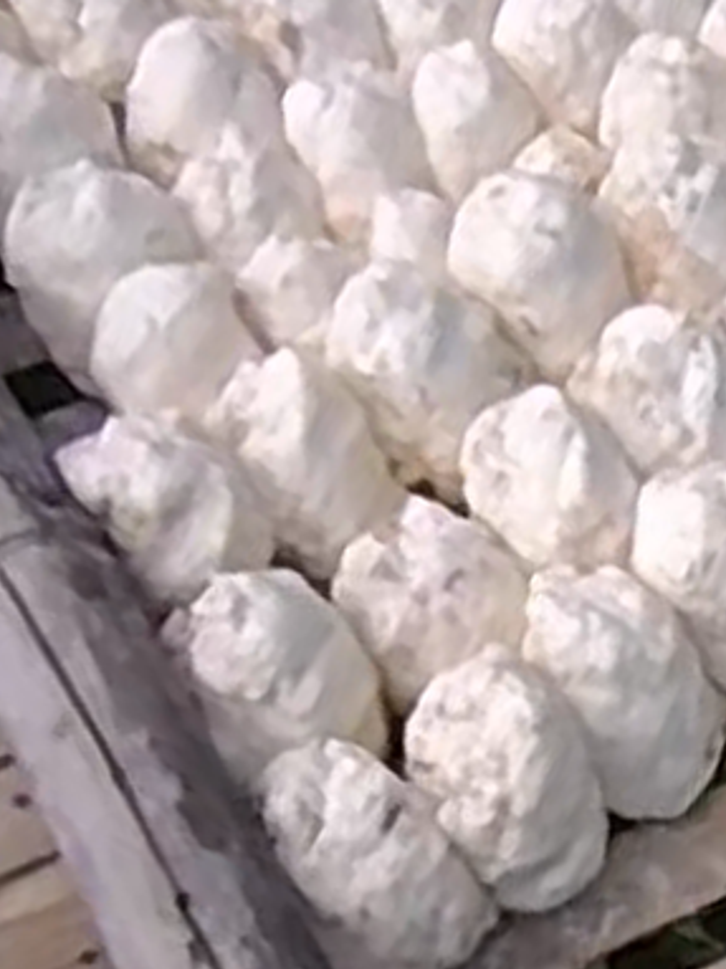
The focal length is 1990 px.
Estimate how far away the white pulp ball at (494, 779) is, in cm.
69.6
